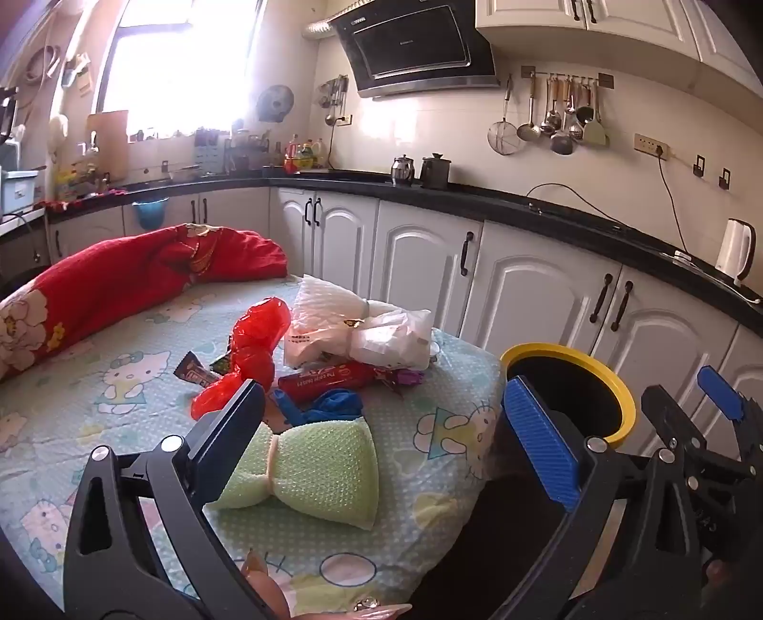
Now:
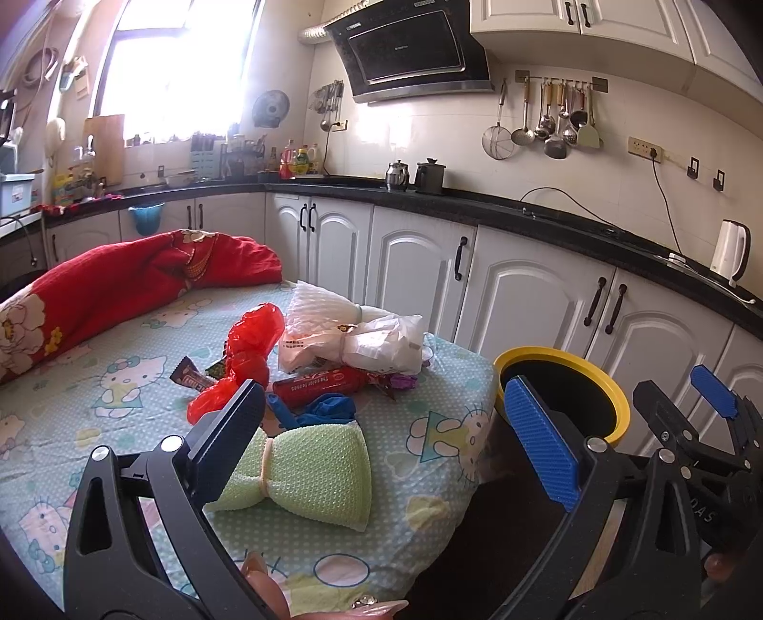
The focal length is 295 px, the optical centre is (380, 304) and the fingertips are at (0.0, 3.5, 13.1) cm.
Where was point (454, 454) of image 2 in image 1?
[462, 451]
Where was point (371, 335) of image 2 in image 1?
[378, 330]
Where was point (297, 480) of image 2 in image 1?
[304, 478]
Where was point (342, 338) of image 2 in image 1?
[348, 333]
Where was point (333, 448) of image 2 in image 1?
[339, 445]
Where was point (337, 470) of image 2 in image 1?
[344, 467]
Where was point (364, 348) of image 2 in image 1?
[371, 343]
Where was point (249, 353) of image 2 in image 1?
[254, 347]
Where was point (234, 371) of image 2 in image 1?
[239, 367]
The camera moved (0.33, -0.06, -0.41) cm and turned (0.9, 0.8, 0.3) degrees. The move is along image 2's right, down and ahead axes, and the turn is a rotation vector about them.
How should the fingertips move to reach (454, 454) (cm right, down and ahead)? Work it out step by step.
Same point in image 1: (462, 451)
Lens distortion: too large to triangulate
Depth by eye ~ 23.8 cm
Right of the camera ~ 6.7 cm
Down from the camera ~ 13.8 cm
From the fingertips = (right, down, depth) - fingertips = (6.7, 13.8, 23.8) - (0.0, 3.5, 13.1) = (6.7, 10.3, 10.7) cm
Between the fingers? no
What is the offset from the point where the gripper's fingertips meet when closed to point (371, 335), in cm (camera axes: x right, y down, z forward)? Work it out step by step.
Same point in image 1: (378, 330)
Lens distortion: small
With the camera's turn undone = (378, 330) rotated by (-0.9, -0.8, -0.3) degrees = (374, 335)
Shift in x = 374 - 371 = 3 px, too small to triangulate
Depth by eye ~ 26.4 cm
Right of the camera = (x - centre x) * depth / focal length = (371 - 380) * 26.4 / 295 = -0.8 cm
Down from the camera = (y - centre y) * depth / focal length = (335 - 304) * 26.4 / 295 = 2.8 cm
From the fingertips = (right, down, depth) - fingertips = (-0.8, 2.8, 26.4) - (0.0, 3.5, 13.1) = (-0.8, -0.7, 13.3) cm
Between the fingers? no
